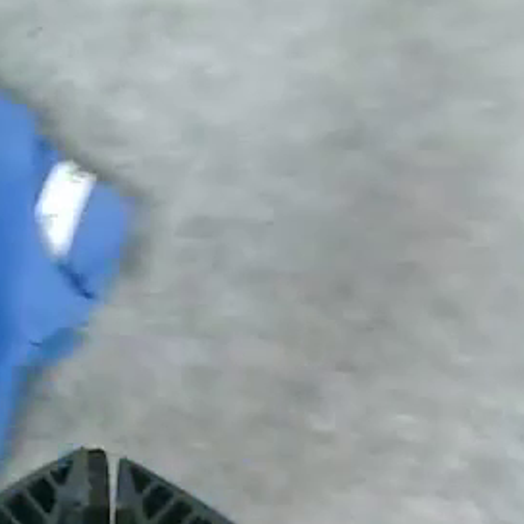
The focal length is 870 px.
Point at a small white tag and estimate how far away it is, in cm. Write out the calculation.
Position in the image: (60, 210)
Edges: (47, 241), (76, 166)
Apparent span = sqrt((76 - 47)**2 + (241 - 166)**2) = 80 px
Actual span ~ 2.7 cm
Distance = focal length * actual span / apparent span = 870 * 2.7 / 80 = 29.4 cm
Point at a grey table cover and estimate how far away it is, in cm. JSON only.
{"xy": [459, 259], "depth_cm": 33.3}
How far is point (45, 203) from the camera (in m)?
0.276
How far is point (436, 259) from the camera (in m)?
0.330
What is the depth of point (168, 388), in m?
0.301
